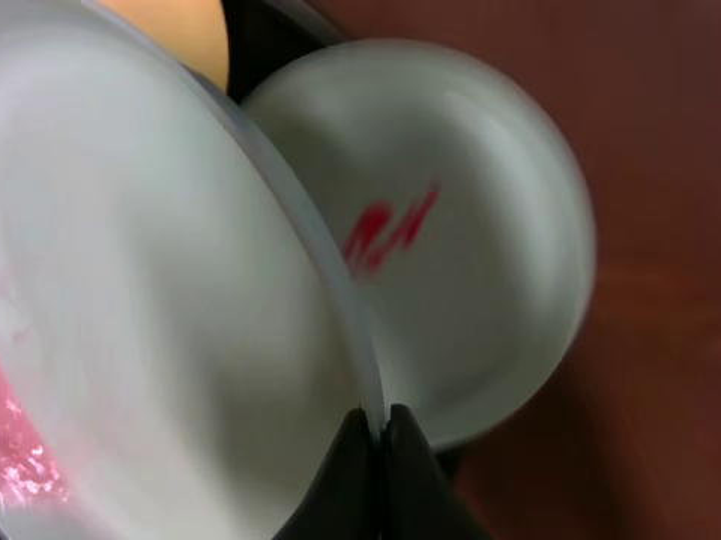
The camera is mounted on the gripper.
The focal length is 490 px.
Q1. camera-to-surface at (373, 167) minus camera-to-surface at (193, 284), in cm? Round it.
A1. 12

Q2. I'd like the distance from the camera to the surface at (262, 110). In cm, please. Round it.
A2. 23

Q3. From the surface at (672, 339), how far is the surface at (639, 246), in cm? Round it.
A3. 7

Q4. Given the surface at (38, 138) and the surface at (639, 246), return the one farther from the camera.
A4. surface at (639, 246)

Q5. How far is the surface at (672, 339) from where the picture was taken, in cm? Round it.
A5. 33

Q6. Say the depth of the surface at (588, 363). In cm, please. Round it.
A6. 30

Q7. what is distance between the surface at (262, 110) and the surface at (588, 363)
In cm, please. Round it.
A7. 24

